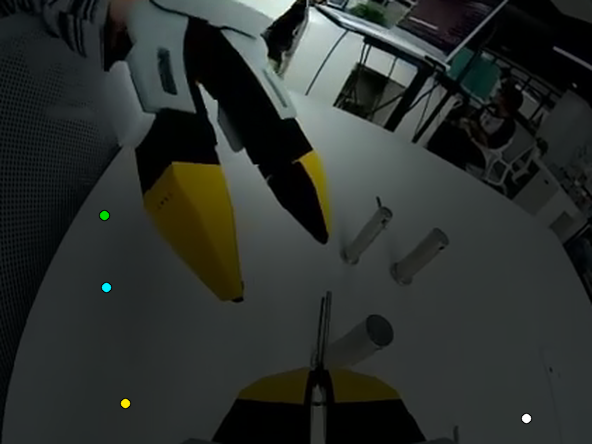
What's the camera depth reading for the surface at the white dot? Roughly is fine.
21 centimeters
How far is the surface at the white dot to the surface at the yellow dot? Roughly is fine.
39 centimeters
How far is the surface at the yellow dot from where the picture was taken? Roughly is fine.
12 centimeters
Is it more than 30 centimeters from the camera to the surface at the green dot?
no
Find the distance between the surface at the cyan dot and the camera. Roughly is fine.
16 centimeters
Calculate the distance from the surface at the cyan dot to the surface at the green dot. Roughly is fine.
6 centimeters
